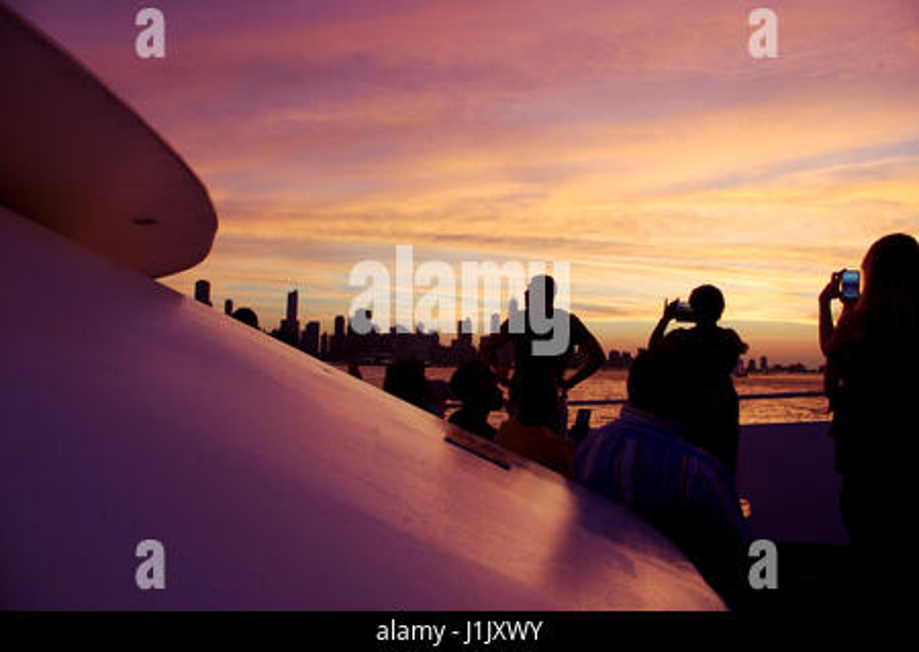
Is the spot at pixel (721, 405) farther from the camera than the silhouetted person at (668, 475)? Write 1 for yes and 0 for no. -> 1
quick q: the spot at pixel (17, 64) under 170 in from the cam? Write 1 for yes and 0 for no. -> 1
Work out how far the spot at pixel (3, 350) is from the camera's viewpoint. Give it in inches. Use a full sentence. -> From the lens, the spot at pixel (3, 350) is about 93 in away.
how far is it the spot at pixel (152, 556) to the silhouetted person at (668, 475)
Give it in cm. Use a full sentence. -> The spot at pixel (152, 556) and the silhouetted person at (668, 475) sit about 195 cm from each other.
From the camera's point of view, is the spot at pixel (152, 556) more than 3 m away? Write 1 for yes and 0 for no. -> 0
